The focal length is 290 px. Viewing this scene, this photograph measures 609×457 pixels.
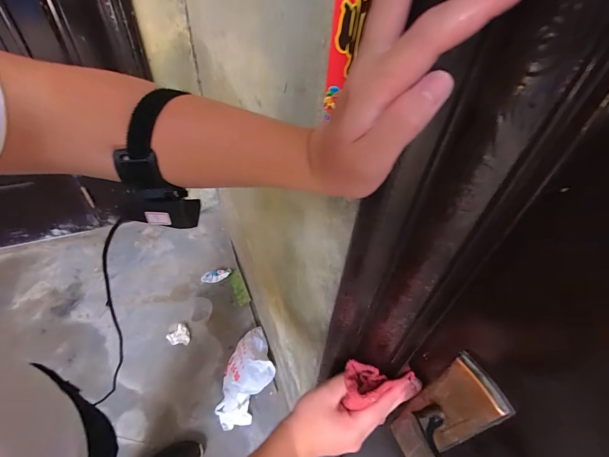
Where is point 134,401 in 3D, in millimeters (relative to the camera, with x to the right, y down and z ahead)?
(-751, 768, 1284)

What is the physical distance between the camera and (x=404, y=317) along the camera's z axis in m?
0.308

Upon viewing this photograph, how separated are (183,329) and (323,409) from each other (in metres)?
1.419

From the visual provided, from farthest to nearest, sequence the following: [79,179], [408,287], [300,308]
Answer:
[79,179] → [300,308] → [408,287]

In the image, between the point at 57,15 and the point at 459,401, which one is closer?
the point at 459,401

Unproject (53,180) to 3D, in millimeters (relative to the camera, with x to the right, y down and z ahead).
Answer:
(-1654, -315, 1912)

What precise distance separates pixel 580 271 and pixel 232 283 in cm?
167.6

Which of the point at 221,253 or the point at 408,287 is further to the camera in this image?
the point at 221,253

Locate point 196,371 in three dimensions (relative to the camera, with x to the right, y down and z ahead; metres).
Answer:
(-0.537, 0.714, 1.444)

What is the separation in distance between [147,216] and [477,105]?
0.293m

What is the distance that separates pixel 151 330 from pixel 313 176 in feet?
5.567

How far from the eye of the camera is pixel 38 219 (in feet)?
6.458

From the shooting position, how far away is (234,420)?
1282 mm

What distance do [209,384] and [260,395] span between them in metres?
0.256

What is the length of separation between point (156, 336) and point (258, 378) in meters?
0.655

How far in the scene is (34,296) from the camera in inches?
68.22

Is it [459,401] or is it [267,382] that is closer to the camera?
[459,401]

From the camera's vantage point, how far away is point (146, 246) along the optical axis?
2.075 meters

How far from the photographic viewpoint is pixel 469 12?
0.133 meters

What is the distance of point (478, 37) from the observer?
6.40 inches

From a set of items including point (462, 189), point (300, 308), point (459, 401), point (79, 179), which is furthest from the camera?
point (79, 179)

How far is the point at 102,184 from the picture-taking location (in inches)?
77.37

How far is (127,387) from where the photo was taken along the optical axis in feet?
4.427
